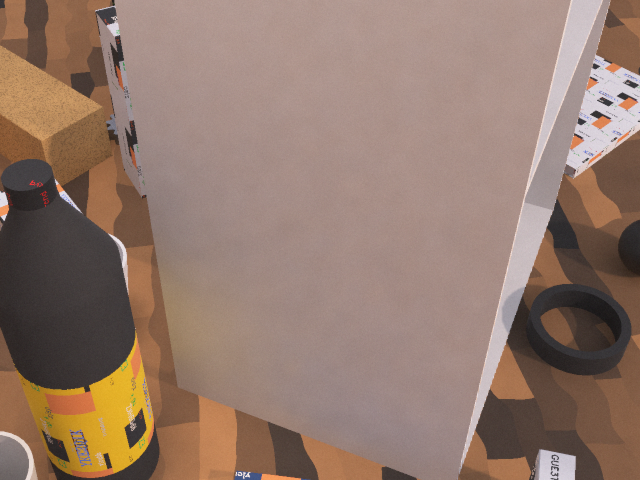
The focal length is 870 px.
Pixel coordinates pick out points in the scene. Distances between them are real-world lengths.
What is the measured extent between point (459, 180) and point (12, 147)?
657 mm

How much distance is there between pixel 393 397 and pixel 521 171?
0.25 meters

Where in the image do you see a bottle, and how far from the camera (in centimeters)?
[72,333], 56.2 centimeters

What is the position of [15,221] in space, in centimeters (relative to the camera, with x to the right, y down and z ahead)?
(-18.6, -1.1, 53.0)

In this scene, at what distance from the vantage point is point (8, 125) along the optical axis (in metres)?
0.97

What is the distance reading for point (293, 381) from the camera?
70.8 cm

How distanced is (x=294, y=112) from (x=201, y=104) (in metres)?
0.07

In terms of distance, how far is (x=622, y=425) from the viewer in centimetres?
76.8

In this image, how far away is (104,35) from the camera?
86.6 cm

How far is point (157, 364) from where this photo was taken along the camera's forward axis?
0.81 metres

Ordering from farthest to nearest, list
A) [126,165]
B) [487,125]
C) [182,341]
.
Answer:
[126,165] → [182,341] → [487,125]

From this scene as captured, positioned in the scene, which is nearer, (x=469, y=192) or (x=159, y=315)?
(x=469, y=192)

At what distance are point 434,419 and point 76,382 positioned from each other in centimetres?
26.7

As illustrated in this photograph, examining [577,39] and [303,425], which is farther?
[303,425]

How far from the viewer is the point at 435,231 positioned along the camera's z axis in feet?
1.76

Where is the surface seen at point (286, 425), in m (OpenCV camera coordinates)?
(-0.029, 0.162, 0.757)

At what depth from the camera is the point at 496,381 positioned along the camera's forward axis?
80.0 centimetres

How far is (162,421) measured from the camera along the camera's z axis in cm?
76.4
